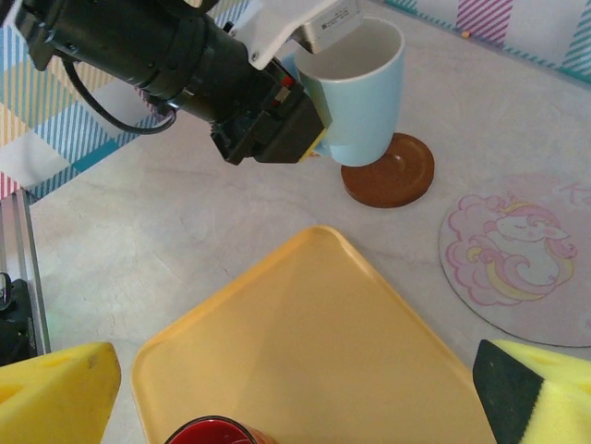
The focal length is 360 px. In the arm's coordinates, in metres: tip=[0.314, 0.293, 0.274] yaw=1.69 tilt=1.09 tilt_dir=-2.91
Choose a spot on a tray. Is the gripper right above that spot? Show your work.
Tray: pixel (308, 351)
Going straight down, the gripper lands at: (366, 442)
Offset right in the picture ≈ -0.045 m
Offset up in the picture ≈ 0.077 m
Picture right, in the arm's axes = (cos(yaw), sin(yaw)) = (cos(1.69), sin(1.69)) = (-0.119, 0.993)
Picture up, in the arm's axes = (-sin(yaw), cos(yaw)) = (-0.993, -0.119)
Move = offset right × picture right + offset up × picture up = -0.045 × (-0.119, 0.993) + 0.077 × (-0.993, -0.119) = (-0.071, -0.054) m
Target = tip + move = (0.314, 0.293) + (-0.071, -0.054) = (0.243, 0.239) m
Distance to move = √((-0.071)² + (-0.054)²) = 0.089 m
Lined up (within 0.02 m)? 0.089 ≥ 0.02, so no
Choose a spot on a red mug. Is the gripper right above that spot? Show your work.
Red mug: pixel (208, 429)
Going straight down, the gripper lands at: (366, 442)
Offset right in the picture ≈ -0.111 m
Offset up in the picture ≈ 0.006 m
Picture right, in the arm's axes = (cos(yaw), sin(yaw)) = (cos(1.69), sin(1.69)) = (-0.119, 0.993)
Picture up, in the arm's axes = (-sin(yaw), cos(yaw)) = (-0.993, -0.119)
Move = offset right × picture right + offset up × picture up = -0.111 × (-0.119, 0.993) + 0.006 × (-0.993, -0.119) = (0.007, -0.111) m
Target = tip + move = (0.314, 0.293) + (0.007, -0.111) = (0.321, 0.182) m
Distance to move = √(0.007² + (-0.111)²) = 0.111 m
Lined up (within 0.02 m)? 0.111 ≥ 0.02, so no
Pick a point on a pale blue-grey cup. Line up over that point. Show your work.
Pale blue-grey cup: pixel (352, 80)
Going straight down, the gripper lands at: (366, 442)
Offset right in the picture ≈ 0.029 m (measured in the arm's xy plane; from this camera angle, the point appears left of the landing spot)
Offset up in the picture ≈ 0.200 m
Picture right, in the arm's axes = (cos(yaw), sin(yaw)) = (cos(1.69), sin(1.69)) = (-0.119, 0.993)
Picture up, in the arm's axes = (-sin(yaw), cos(yaw)) = (-0.993, -0.119)
Move = offset right × picture right + offset up × picture up = 0.029 × (-0.119, 0.993) + 0.200 × (-0.993, -0.119) = (-0.202, 0.005) m
Target = tip + move = (0.314, 0.293) + (-0.202, 0.005) = (0.112, 0.298) m
Distance to move = √((-0.202)² + 0.005²) = 0.202 m
Lined up before moving (within 0.02 m)? 0.202 ≥ 0.02, so no
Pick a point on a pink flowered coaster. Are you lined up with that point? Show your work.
Pink flowered coaster: pixel (515, 236)
Going straight down, the gripper lands at: (366, 442)
Offset right in the picture ≈ 0.168 m
Offset up in the picture ≈ 0.170 m
Picture right, in the arm's axes = (cos(yaw), sin(yaw)) = (cos(1.69), sin(1.69)) = (-0.119, 0.993)
Picture up, in the arm's axes = (-sin(yaw), cos(yaw)) = (-0.993, -0.119)
Move = offset right × picture right + offset up × picture up = 0.168 × (-0.119, 0.993) + 0.170 × (-0.993, -0.119) = (-0.189, 0.147) m
Target = tip + move = (0.314, 0.293) + (-0.189, 0.147) = (0.125, 0.440) m
Distance to move = √((-0.189)² + 0.147²) = 0.239 m
Lined up (within 0.02 m)? 0.239 ≥ 0.02, so no
